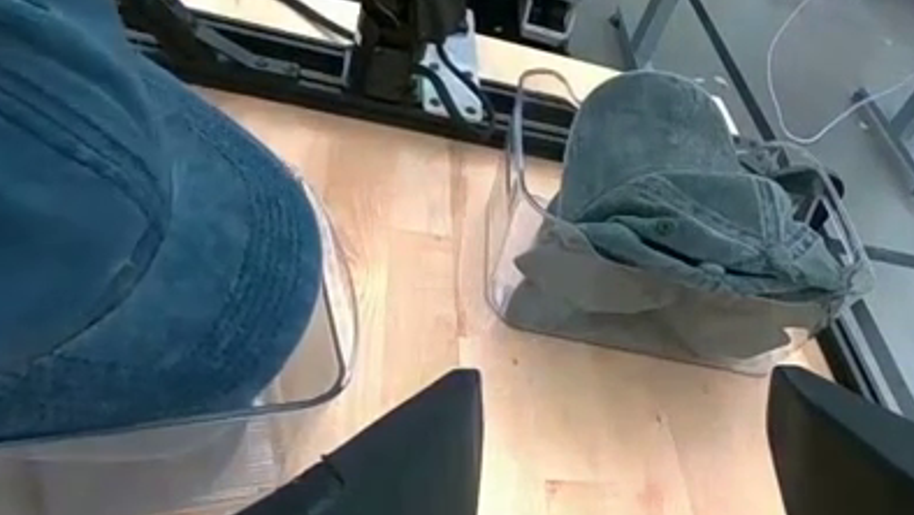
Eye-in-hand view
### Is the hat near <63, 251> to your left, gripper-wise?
yes

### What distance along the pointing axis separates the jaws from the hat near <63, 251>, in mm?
Approximately 105 millimeters.

